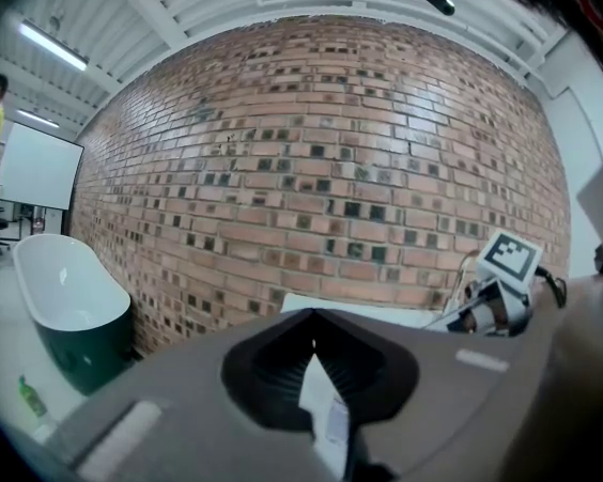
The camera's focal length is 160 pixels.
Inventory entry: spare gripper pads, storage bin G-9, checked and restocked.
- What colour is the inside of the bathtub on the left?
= The inside of the bathtub is white.
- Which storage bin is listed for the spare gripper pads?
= Bin G-9
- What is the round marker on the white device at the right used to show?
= The marker is square, not round.
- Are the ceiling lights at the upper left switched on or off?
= The ceiling lights are switched on.
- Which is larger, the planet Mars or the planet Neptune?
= Neptune
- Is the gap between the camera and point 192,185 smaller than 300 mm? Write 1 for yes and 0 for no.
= 0
